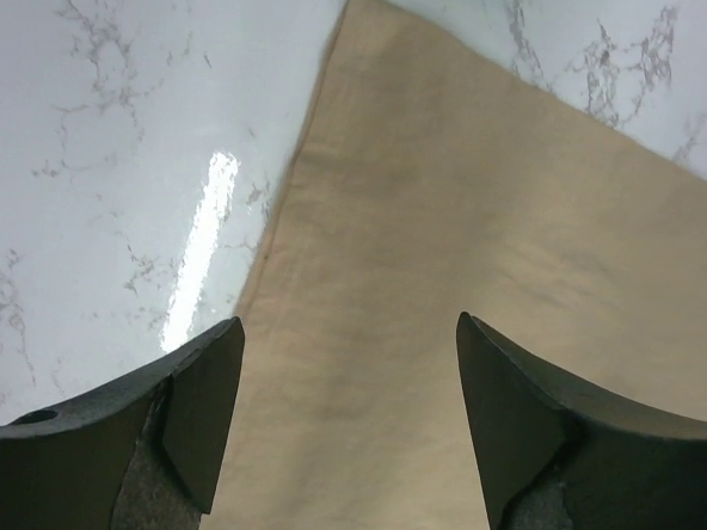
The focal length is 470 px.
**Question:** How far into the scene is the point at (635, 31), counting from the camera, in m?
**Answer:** 0.302 meters

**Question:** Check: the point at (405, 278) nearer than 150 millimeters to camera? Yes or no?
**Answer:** no

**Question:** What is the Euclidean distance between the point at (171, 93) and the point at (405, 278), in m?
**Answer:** 0.186 meters

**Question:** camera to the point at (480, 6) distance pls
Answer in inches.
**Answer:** 11.3 inches

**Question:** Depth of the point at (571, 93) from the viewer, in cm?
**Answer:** 30.6 centimeters

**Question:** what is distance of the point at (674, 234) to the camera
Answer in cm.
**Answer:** 33.8 centimeters

